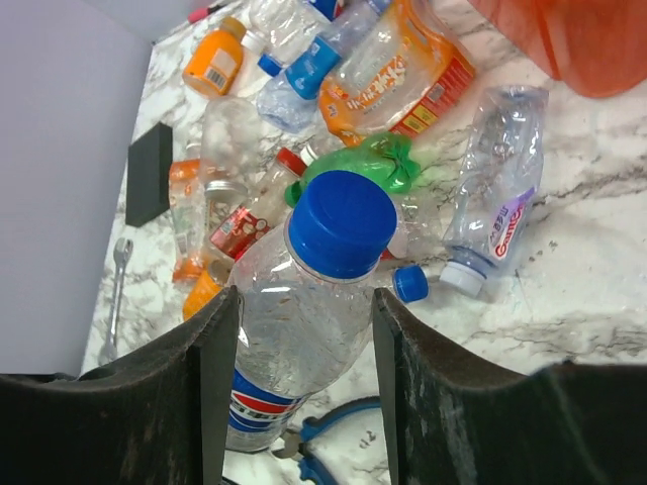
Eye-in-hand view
the spot at x=602, y=161 / the bottle seen at x=293, y=333 distance: 11.5 inches
estimated 3D distance, the spot at x=192, y=221 to the spot at x=150, y=443: 19.1 inches
depth to the bottle seen at x=293, y=333: 5.7 inches
the spot at x=150, y=443-the spot at x=602, y=161 closer to camera: The spot at x=150, y=443
